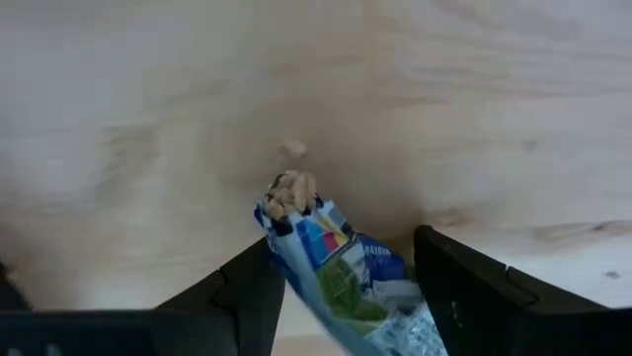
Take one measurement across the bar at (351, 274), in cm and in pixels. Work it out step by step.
Physical size: about 3.0 cm
Endpoints: (310, 309), (386, 245)
Apparent size = sqrt((386 - 310)^2 + (309 - 245)^2) = 99 px
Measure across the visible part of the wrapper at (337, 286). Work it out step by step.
Physical size: about 3.0 cm
Endpoints: (310, 309), (387, 245)
Apparent size = sqrt((387 - 310)^2 + (309 - 245)^2) = 100 px
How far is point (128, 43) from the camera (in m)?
0.087
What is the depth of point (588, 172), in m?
0.108
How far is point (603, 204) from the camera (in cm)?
11.3
